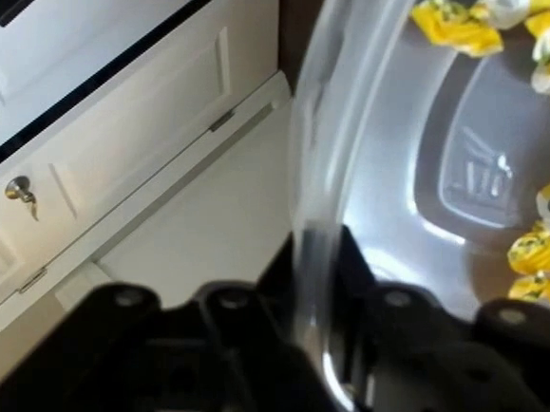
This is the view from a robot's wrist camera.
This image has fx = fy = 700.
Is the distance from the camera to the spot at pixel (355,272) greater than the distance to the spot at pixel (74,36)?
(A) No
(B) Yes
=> A
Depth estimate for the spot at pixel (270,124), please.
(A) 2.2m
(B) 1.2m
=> A
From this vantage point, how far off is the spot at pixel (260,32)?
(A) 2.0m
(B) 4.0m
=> A
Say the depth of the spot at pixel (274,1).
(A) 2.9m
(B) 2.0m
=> B
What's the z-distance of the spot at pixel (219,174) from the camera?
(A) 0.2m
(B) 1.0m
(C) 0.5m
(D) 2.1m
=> D
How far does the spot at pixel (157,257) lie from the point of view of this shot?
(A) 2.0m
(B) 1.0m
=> A
